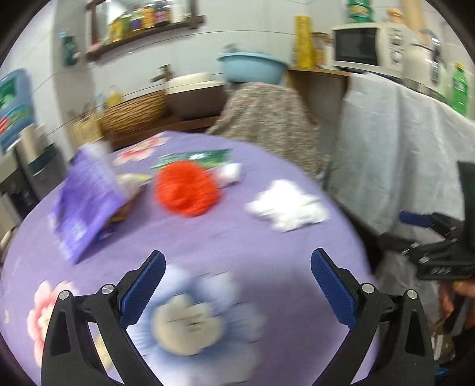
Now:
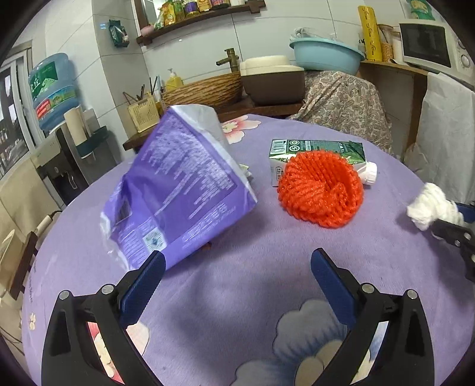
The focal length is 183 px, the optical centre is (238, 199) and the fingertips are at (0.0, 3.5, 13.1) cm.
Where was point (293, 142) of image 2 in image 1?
[173, 156]
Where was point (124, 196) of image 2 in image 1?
[63, 203]
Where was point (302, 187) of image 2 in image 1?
[162, 189]
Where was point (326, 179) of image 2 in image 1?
[177, 181]
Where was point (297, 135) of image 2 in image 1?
[190, 147]
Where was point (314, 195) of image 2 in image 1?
[168, 193]
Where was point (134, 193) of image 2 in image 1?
[68, 200]
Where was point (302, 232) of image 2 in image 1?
[170, 221]
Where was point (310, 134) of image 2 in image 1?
[201, 145]
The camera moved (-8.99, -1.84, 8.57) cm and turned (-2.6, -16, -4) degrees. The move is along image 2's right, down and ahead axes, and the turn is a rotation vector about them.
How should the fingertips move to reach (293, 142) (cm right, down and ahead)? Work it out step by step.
Match in image 1: (173, 156)
Lens distortion: too large to triangulate
Depth: about 20.8 cm
Right of the camera: about 6.7 cm
Down from the camera: about -6.9 cm
From the fingertips = (right, down, depth) - fingertips = (6.7, -6.9, 20.8) - (0.0, 3.5, 13.1) = (6.7, -10.4, 7.7) cm
Between the fingers? no
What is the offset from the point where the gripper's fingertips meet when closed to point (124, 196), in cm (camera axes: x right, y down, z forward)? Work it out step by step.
Match in image 1: (63, 203)
Lens distortion: too large to triangulate
Depth: about 15.2 cm
Right of the camera: about -11.0 cm
Down from the camera: about -0.3 cm
From the fingertips = (right, down, depth) - fingertips = (-11.0, -0.3, 15.2) - (0.0, 3.5, 13.1) = (-11.0, -3.8, 2.1) cm
Between the fingers? no
